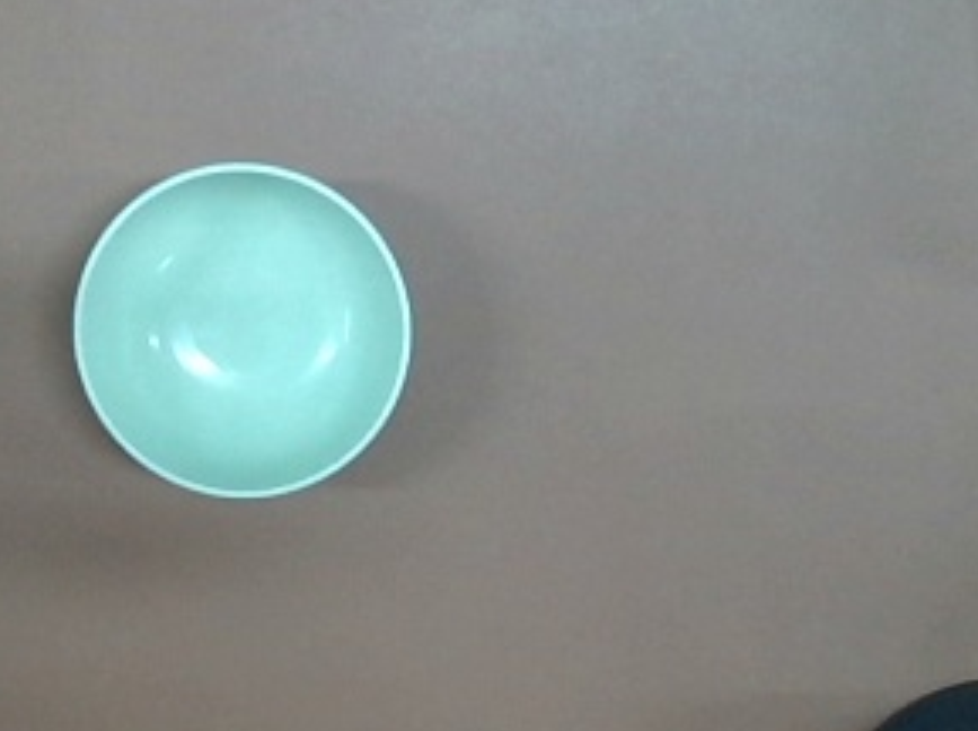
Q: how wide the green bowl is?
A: about 13.9 centimeters
